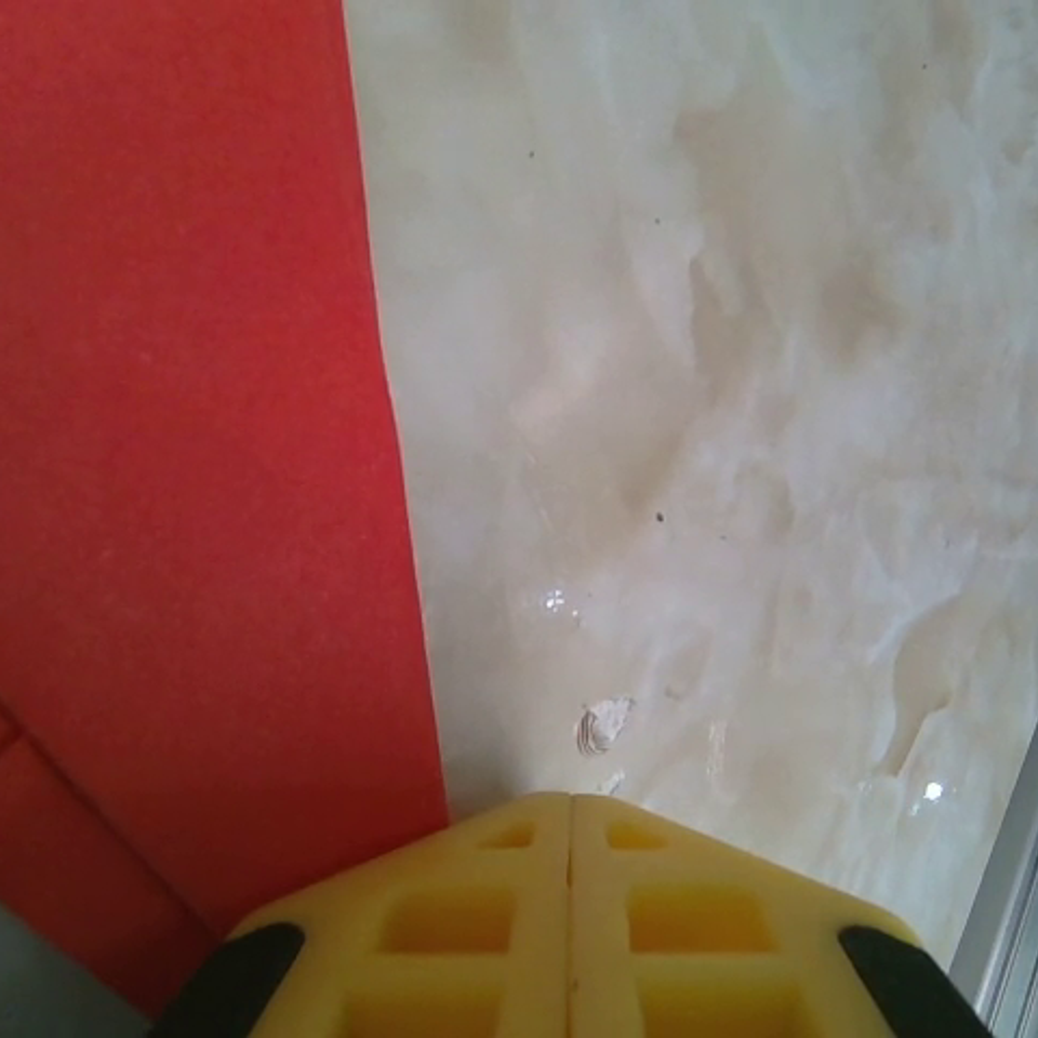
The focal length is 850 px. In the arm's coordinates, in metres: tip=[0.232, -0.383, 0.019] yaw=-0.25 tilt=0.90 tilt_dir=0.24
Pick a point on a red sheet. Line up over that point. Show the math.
Red sheet: at (152, 528)
Spot straight below the gripper: (541, 825)
Error right in the image ~ -0.042 m
Error up in the image ~ 0.037 m
Image right, in the arm's axes = (cos(yaw), sin(yaw)) = (cos(-0.25), sin(-0.25)) = (0.969, -0.247)
Image up, in the arm's axes = (-sin(yaw), cos(yaw)) = (0.247, 0.969)
Move = error right * image right + error up * image up = -0.042 * (0.969, -0.247) + 0.037 * (0.247, 0.969) = (-0.032, 0.046) m
Goal = tip + move = (0.232, -0.383) + (-0.032, 0.046) = (0.200, -0.337) m
Length of the move = sqrt((-0.032)**2 + 0.046**2) = 0.056 m
Already lined up (within 0.02 m)? 0.056 >= 0.02, so no
